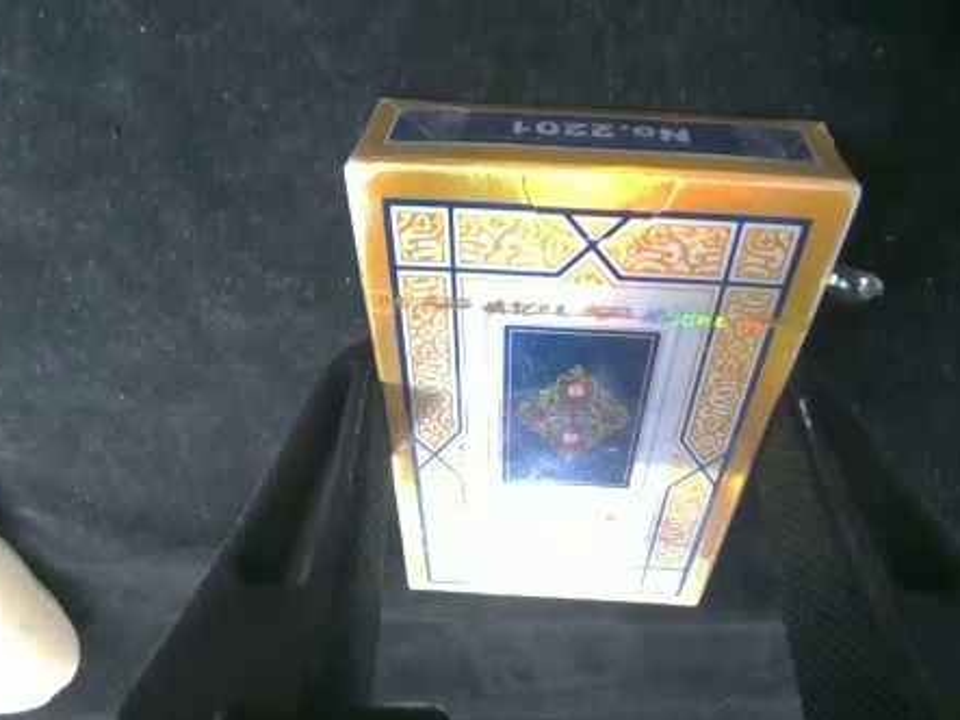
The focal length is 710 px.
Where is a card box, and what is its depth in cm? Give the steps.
Location: (599, 358)
Edges: (372, 342), (792, 365)
Size in the image = √((792 - 372)² + (365 - 342)²) = 421 px
Actual size ≈ 6.6 cm
Depth = focal length × actual size / size in the image = 710 × 6.6 / 421 = 11.1 cm
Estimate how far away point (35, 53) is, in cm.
9.2
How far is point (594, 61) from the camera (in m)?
0.088
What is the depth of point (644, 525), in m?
0.140
